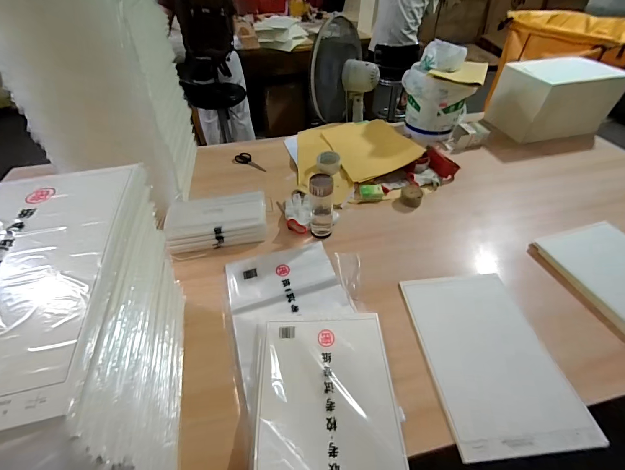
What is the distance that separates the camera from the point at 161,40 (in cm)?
90.8

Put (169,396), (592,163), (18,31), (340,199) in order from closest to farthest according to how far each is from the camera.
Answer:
(169,396)
(18,31)
(340,199)
(592,163)

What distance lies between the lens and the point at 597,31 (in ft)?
6.106

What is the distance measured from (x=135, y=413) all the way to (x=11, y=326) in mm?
198

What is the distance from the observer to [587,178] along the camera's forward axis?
3.718ft

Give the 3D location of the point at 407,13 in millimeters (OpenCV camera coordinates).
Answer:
(659, -1532, 2061)

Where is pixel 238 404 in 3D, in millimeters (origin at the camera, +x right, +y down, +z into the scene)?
(-144, 332, 584)

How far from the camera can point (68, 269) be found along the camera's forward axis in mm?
336

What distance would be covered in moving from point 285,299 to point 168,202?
1.623ft

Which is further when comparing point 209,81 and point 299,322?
point 209,81

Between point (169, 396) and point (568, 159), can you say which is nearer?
point (169, 396)

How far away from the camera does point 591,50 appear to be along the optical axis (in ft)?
5.010

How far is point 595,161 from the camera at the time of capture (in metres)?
1.134

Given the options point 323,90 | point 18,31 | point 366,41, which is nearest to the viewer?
point 18,31

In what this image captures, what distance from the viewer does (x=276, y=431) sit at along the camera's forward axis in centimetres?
52.2

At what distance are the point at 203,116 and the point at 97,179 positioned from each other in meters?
2.115

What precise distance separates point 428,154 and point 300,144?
0.513 meters

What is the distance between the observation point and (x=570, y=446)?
0.542 meters

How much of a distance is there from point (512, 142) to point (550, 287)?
2.488 feet

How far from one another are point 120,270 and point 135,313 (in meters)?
0.088

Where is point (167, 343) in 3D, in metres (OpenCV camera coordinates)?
(-0.277, 0.206, 0.570)

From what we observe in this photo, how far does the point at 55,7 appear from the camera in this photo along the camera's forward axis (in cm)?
63.7

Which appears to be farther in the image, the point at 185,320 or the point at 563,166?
the point at 563,166
